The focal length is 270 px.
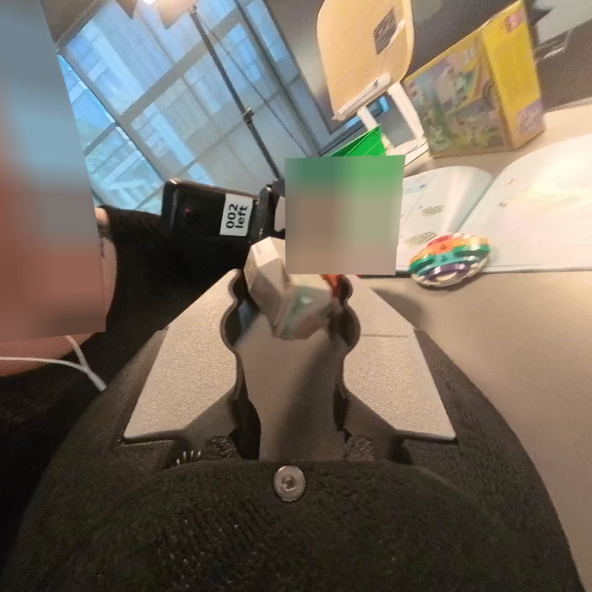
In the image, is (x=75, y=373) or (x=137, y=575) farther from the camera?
(x=75, y=373)

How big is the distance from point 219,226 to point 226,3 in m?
3.225

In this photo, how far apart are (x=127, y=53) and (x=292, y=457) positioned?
3.547 meters

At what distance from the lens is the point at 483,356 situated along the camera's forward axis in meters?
0.166

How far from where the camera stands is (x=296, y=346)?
0.959 ft

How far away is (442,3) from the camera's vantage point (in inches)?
50.15

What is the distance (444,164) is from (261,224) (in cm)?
39.7

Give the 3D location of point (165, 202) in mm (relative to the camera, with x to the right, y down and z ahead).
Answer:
(-109, -78, 223)

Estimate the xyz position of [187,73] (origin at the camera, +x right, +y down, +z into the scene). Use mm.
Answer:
(-1013, -2077, 2504)

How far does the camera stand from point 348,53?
0.618m

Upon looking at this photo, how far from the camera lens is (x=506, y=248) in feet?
0.721

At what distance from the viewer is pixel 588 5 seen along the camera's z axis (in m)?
1.823

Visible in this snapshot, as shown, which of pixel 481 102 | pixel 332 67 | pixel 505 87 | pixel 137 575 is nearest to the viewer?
pixel 137 575

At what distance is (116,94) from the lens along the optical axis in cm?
255.8

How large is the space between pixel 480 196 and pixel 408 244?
0.325 ft

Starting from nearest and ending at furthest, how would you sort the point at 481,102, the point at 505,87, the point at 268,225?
the point at 268,225 < the point at 505,87 < the point at 481,102

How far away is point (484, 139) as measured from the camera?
382 millimetres

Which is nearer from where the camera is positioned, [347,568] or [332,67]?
[347,568]

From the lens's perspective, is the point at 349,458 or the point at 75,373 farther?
the point at 75,373

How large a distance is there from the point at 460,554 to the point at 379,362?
0.143ft

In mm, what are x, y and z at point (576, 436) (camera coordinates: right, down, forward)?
(118, 60, 117)

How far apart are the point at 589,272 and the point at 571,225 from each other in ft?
0.182

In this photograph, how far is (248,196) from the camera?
265 millimetres
